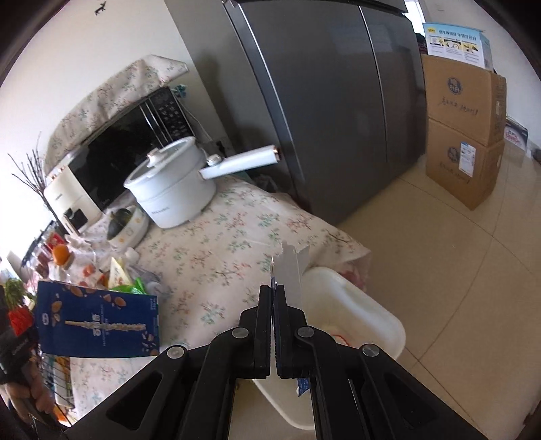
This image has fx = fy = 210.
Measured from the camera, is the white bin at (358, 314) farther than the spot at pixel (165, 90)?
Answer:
No.
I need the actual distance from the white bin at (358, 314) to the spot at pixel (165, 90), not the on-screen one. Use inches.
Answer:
31.6
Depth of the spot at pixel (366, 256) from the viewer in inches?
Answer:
16.6
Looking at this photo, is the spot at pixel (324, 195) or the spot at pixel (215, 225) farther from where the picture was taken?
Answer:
spot at pixel (324, 195)
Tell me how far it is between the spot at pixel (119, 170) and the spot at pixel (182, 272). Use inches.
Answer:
18.7
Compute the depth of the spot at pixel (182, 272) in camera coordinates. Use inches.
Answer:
15.9
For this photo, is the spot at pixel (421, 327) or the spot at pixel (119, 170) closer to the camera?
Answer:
spot at pixel (421, 327)
